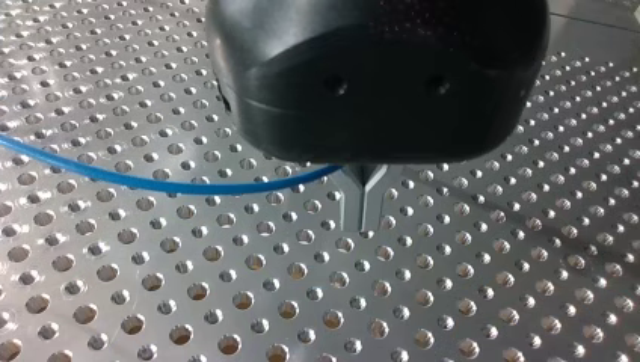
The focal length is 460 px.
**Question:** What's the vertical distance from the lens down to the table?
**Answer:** 7.2 inches

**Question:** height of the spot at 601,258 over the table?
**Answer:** 0.0 inches

